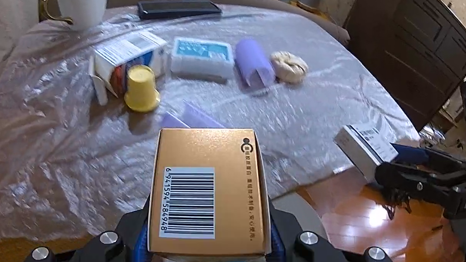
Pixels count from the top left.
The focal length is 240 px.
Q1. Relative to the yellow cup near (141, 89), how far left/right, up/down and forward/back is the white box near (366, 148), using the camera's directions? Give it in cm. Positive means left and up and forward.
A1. [-18.6, -5.5, -6.3]

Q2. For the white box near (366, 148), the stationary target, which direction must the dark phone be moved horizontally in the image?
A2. right

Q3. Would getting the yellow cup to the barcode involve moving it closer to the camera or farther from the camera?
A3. closer

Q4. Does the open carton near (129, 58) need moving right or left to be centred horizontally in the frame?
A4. right

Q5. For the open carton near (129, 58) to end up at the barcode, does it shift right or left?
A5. right

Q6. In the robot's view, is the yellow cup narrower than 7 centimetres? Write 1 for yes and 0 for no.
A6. 1

